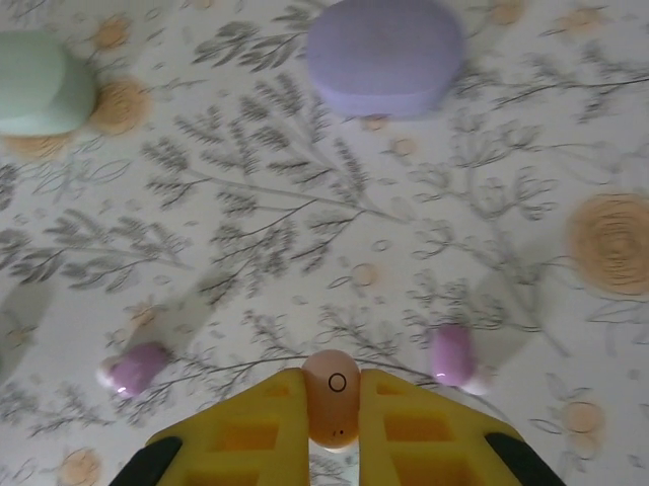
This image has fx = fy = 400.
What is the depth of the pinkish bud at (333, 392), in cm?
8.4
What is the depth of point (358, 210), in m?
0.162
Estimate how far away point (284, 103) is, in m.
0.173
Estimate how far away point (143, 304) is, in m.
0.171
